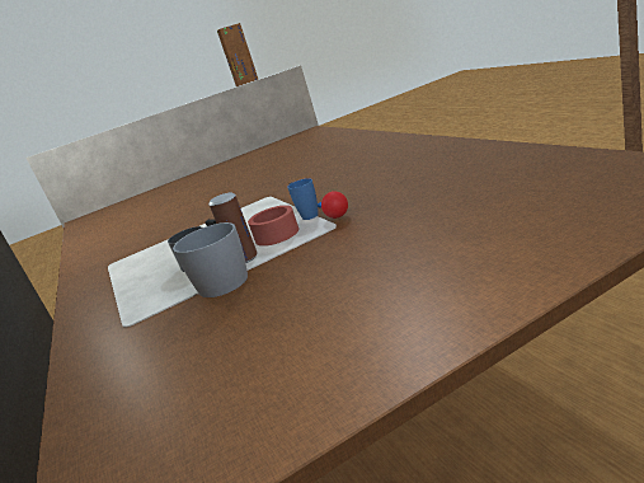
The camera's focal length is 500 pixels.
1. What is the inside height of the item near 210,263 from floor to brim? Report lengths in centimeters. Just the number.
9.4
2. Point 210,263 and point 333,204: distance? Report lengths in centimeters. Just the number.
29.9
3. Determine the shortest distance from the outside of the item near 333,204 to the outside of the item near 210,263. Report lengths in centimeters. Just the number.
20.6
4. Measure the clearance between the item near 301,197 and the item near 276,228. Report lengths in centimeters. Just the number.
1.8
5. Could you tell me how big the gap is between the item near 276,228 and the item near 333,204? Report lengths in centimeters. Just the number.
5.9
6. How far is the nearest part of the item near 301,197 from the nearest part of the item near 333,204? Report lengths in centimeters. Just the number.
2.8
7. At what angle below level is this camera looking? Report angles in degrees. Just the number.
22
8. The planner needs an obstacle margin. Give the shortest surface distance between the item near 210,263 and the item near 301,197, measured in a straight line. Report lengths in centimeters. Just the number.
19.8
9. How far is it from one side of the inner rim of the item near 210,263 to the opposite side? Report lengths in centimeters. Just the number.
10.7
